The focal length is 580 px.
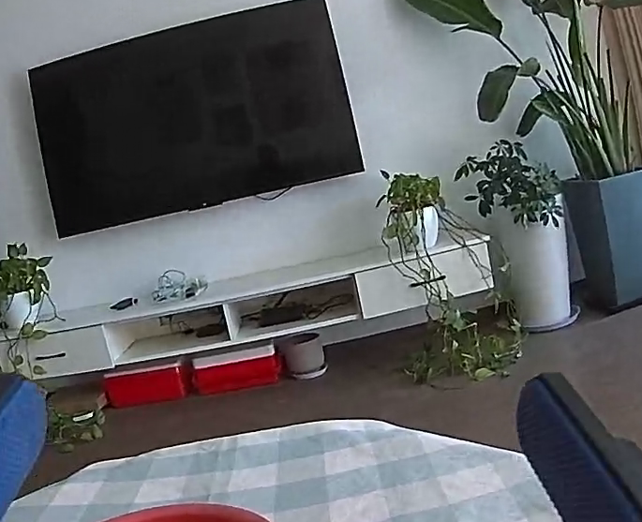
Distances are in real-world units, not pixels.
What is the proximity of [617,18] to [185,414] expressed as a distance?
2.56 meters

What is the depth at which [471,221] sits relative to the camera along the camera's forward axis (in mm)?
2320

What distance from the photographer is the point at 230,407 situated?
213.8 cm

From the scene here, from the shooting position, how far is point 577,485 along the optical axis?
86 millimetres

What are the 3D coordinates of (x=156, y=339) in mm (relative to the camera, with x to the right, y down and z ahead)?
(-697, 343, 2371)

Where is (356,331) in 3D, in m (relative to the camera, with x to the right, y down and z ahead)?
(0.157, 0.309, 2.515)

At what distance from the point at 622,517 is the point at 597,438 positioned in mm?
16

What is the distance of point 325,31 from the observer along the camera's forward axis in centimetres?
229.9

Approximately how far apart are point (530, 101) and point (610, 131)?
36.9cm

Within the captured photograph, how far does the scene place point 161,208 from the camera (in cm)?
234.4

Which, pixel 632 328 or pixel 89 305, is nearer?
pixel 632 328

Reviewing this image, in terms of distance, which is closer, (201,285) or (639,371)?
(639,371)

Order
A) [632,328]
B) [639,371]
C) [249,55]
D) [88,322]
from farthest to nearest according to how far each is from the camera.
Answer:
1. [249,55]
2. [88,322]
3. [632,328]
4. [639,371]

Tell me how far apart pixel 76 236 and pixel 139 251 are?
297mm

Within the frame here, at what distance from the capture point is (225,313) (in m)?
2.39

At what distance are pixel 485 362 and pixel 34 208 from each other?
1998 mm

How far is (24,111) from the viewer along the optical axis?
2323mm

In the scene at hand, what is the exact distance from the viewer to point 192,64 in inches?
90.03

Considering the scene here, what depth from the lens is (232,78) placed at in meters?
2.30

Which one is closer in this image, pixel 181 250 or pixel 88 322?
pixel 88 322

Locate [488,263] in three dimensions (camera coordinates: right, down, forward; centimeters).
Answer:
(63.8, 1.7, 212.9)

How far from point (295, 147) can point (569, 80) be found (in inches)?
48.14

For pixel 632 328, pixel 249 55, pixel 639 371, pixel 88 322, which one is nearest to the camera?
pixel 639 371
